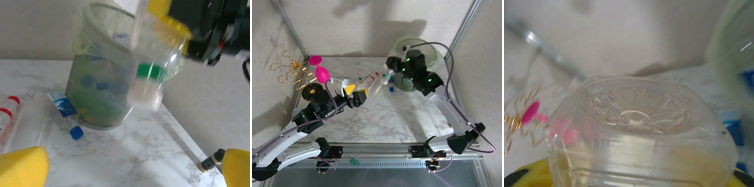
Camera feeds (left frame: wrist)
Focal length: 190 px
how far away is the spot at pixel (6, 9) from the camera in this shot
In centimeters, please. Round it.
It's about 54 cm away.
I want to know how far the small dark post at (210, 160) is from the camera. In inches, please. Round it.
Its depth is about 24 in.
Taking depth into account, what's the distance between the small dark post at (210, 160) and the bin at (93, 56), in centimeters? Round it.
The distance is about 51 cm.
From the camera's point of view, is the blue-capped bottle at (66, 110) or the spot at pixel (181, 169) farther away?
The spot at pixel (181, 169) is the farther one.
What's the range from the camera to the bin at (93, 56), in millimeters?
439 mm from the camera.
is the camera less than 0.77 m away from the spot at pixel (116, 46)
yes
